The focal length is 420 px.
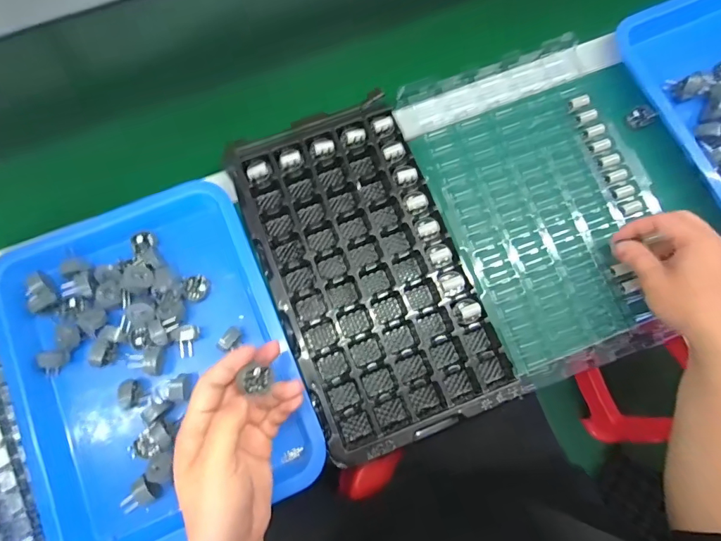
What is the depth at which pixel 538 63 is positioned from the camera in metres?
0.525

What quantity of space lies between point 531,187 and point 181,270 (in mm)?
407

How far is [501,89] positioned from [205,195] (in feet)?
1.207

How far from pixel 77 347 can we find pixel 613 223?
589mm

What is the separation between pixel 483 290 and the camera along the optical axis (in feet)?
1.499

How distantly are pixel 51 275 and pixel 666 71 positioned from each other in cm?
98.4

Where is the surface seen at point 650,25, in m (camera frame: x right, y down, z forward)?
(0.501, -0.423, 0.756)

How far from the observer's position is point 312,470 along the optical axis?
394mm

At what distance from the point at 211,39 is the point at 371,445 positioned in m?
1.325

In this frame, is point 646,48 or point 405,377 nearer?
point 405,377

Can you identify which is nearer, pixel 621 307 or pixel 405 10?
pixel 621 307

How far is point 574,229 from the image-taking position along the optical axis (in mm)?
480

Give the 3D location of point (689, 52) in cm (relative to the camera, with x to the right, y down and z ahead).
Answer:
(53.9, -35.8, 72.0)

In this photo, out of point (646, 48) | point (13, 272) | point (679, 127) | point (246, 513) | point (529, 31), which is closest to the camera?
point (246, 513)

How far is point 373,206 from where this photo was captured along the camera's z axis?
1.535ft

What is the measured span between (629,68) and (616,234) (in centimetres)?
22.2

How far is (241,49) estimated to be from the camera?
1534mm

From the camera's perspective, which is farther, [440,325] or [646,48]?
[646,48]

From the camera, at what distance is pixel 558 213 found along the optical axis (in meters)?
0.486

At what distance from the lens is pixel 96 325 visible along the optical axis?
16.86 inches

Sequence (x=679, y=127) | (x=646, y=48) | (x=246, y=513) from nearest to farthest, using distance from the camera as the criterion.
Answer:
(x=246, y=513) → (x=679, y=127) → (x=646, y=48)

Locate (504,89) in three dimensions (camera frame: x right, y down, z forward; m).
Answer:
(0.172, -0.217, 0.517)

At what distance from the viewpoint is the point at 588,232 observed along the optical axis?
0.477 meters
